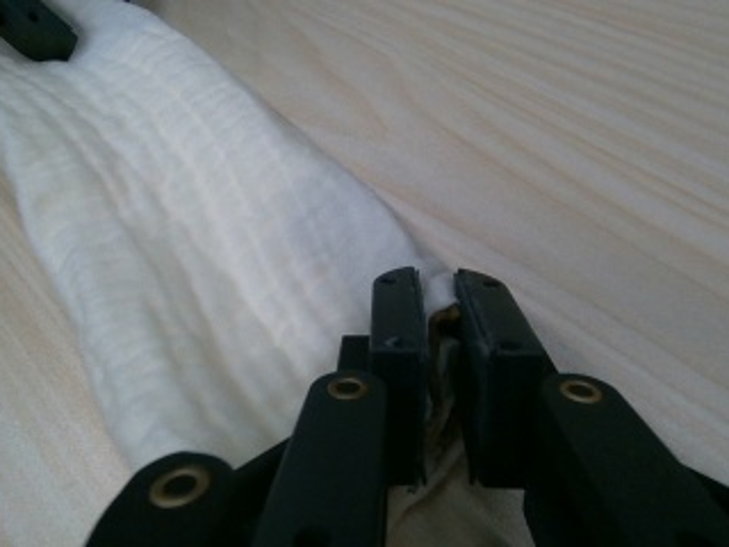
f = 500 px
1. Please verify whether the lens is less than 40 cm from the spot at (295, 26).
yes
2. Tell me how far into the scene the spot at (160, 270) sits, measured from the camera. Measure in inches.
4.6 in
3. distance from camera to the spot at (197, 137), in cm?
14.4 cm
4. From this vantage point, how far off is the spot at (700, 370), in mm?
103 mm
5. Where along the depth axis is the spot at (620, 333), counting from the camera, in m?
0.109 m
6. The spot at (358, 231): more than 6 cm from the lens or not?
yes
